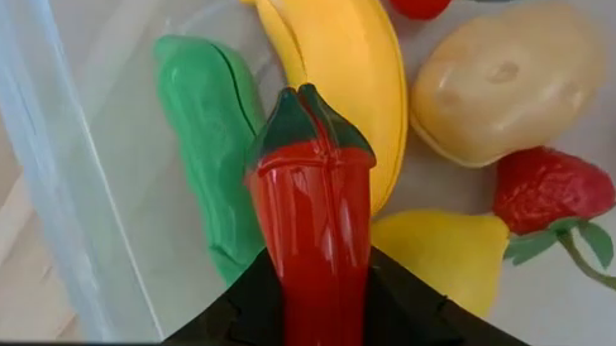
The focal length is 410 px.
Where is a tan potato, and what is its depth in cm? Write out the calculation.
Position in the image: (501, 83)
Endpoints: (482, 16), (529, 146)
Apparent size = √((529 − 482)² + (146 − 16)²) = 138 px
Actual size ≈ 4.1 cm
Distance = focal length × actual size ÷ apparent size = 410 × 4.1 ÷ 138 = 12.2 cm
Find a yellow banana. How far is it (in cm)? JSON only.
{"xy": [337, 46], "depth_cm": 11.8}
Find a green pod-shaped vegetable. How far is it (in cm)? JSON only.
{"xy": [210, 140], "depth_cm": 12.5}
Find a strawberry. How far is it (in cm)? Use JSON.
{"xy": [552, 191], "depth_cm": 12.4}
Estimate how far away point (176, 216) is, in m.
0.153
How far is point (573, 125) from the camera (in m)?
0.149
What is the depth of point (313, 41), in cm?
11.9
